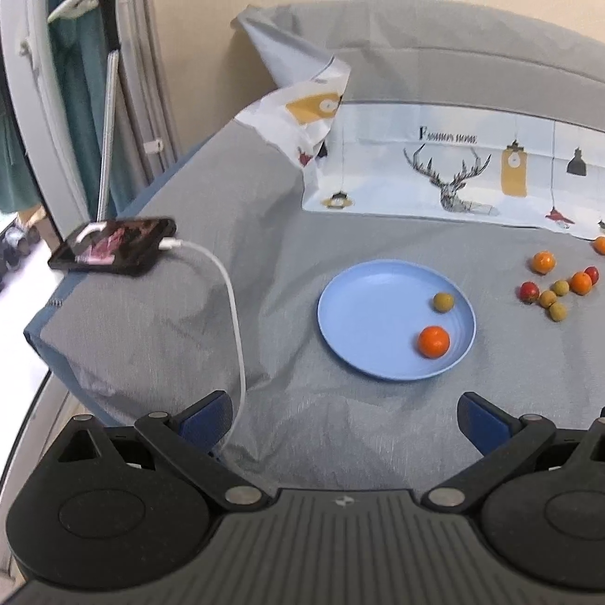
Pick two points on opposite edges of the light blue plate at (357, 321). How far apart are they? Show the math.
Physical size ≈ 19.7 cm
Edge pixels: (317, 307), (475, 334)
Size in pixels = √((475 - 317)² + (334 - 307)²) = 160 px
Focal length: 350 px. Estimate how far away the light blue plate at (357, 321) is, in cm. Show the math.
Depth = focal length × physical size / size in pixels = 350 × 19.7 / 160 = 43.1 cm
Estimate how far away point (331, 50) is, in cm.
55.7
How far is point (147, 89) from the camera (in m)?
0.678
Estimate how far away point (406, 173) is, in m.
0.697
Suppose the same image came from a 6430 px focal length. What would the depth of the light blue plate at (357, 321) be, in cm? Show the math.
Depth = focal length × physical size / size in pixels = 6430 × 19.7 / 160 = 791.7 cm
